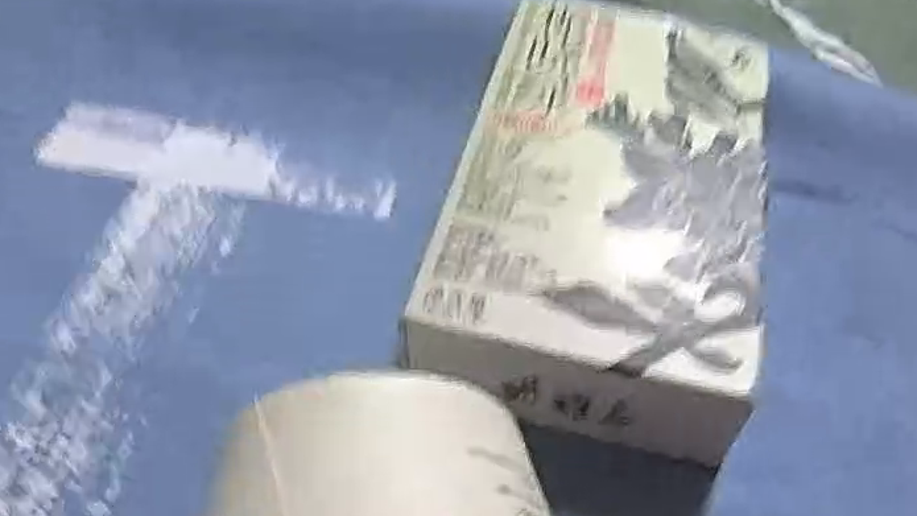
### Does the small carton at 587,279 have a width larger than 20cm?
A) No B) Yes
A

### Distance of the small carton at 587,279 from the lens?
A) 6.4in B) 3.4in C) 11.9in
A

